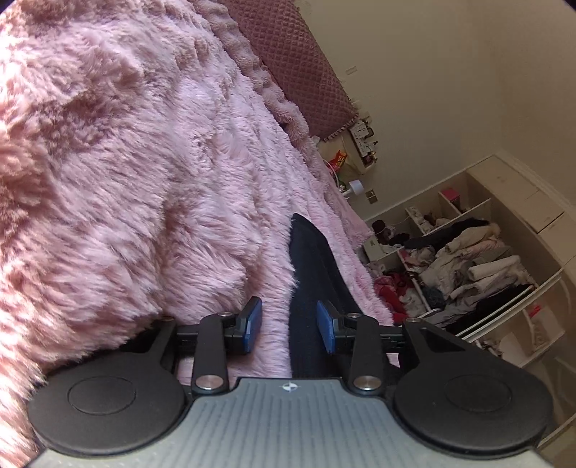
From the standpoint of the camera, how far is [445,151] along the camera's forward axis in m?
2.486

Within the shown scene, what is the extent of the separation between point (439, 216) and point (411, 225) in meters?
0.496

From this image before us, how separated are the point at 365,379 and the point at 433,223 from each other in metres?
3.237

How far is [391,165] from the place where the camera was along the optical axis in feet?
8.410

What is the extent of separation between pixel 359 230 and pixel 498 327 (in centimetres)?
165.8

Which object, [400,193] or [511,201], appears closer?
[511,201]

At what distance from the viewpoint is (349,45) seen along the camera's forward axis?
186.8 centimetres

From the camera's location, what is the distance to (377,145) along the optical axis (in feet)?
7.958

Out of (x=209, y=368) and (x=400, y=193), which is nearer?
(x=209, y=368)

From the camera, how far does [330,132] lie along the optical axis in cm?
207.0

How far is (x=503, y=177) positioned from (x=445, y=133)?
837 millimetres

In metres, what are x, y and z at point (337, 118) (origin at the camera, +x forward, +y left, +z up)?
(2.021, -0.396, 0.987)

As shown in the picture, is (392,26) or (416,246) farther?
(416,246)

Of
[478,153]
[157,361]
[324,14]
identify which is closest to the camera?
[157,361]

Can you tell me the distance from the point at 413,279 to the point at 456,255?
17.83 inches

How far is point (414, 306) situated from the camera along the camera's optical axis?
2.040 meters

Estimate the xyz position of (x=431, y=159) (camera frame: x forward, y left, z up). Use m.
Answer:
(2.550, -1.551, 0.876)

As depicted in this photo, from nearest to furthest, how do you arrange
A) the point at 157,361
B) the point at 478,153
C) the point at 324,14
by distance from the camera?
the point at 157,361 < the point at 324,14 < the point at 478,153

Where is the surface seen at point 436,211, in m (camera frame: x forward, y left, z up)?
(2.930, -1.806, 0.356)

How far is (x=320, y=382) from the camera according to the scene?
0.208ft

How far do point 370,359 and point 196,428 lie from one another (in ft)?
0.171

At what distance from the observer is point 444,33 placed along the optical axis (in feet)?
5.545

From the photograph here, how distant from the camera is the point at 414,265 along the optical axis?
233.8 centimetres
